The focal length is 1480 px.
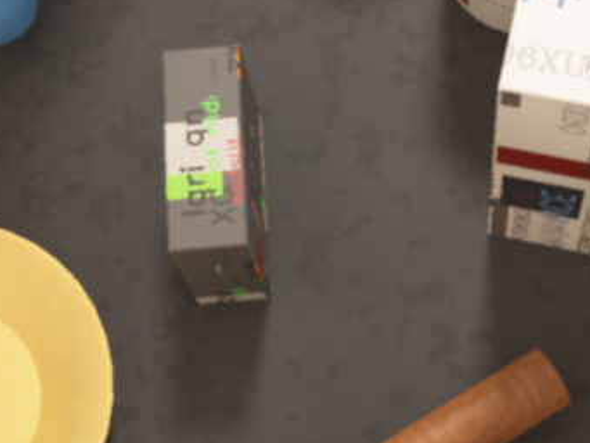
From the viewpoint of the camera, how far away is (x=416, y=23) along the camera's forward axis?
2.111 ft

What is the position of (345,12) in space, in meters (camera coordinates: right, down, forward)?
(0.022, -0.092, 0.648)

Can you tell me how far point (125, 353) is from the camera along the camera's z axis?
61.0 cm

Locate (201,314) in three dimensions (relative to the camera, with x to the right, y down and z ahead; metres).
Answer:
(-0.038, 0.038, 0.612)

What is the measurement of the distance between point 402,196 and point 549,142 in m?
0.127

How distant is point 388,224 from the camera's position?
2.021 ft

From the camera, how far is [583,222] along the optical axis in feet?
1.864

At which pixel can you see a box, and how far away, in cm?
[215, 175], 55.1 cm

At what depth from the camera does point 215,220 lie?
21.48 inches

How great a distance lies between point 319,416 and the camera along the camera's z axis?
0.594 metres

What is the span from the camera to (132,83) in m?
0.648

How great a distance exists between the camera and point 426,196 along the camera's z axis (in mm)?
618
